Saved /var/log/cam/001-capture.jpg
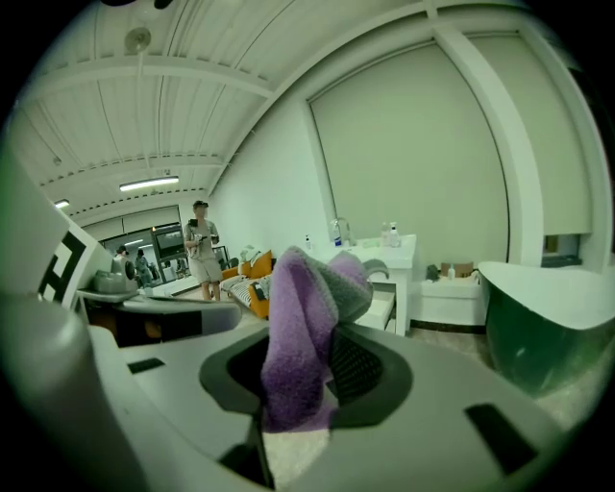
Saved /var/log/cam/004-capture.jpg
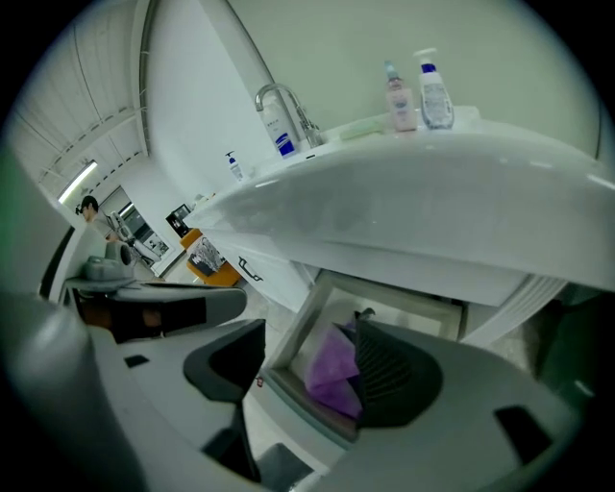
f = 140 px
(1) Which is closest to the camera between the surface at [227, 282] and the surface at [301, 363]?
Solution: surface at [301, 363]
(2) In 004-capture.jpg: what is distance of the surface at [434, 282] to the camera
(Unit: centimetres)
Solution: 11
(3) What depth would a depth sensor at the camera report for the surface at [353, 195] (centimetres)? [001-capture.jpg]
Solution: 134
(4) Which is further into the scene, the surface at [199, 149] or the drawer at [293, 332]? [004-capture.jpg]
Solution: surface at [199, 149]
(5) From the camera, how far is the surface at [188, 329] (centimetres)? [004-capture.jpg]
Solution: 8
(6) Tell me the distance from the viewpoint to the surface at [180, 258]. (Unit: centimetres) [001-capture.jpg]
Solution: 340
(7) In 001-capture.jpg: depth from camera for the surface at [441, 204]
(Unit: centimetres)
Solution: 87
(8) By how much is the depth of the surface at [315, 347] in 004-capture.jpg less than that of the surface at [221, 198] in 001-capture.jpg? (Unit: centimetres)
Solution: 304
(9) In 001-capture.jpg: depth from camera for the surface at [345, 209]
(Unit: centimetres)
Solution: 143
